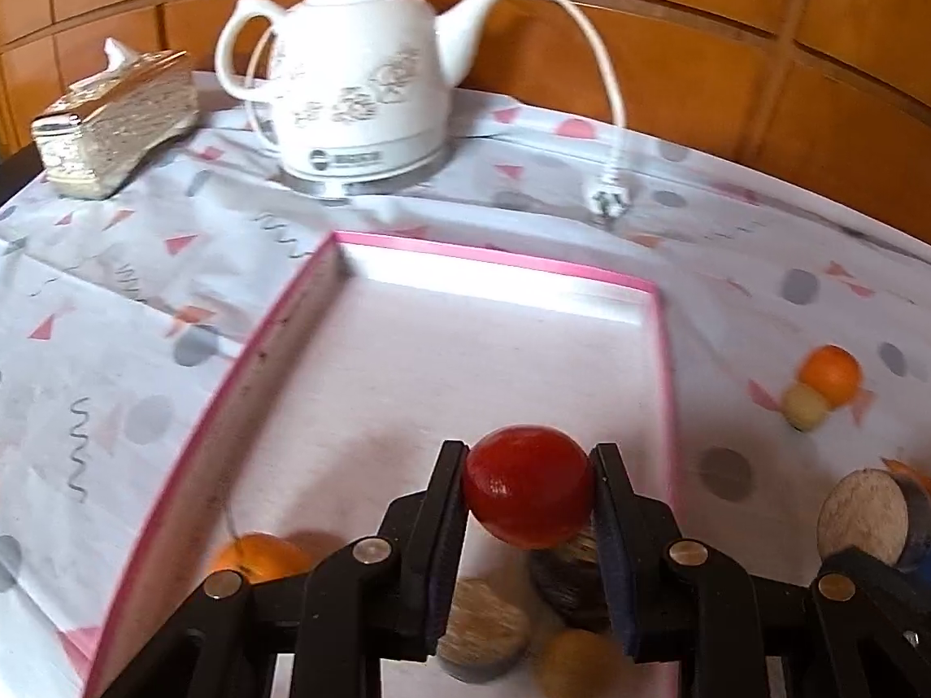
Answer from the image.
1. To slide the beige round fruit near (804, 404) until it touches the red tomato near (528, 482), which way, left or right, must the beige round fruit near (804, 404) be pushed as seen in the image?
Left.
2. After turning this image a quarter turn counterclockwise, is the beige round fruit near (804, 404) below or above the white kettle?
Above.
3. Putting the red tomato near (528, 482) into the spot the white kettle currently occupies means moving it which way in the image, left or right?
Left.
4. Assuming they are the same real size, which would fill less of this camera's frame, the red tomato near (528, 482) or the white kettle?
The white kettle.
